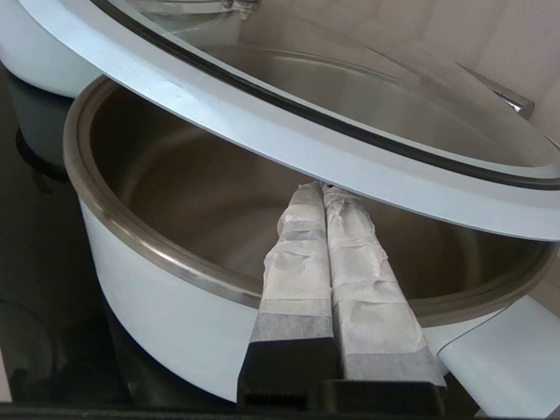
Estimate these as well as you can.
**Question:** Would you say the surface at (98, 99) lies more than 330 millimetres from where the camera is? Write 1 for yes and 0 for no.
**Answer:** 0

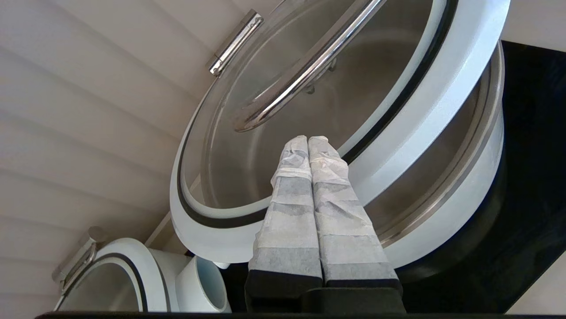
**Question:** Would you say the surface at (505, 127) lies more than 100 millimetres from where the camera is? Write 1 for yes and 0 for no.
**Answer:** 1

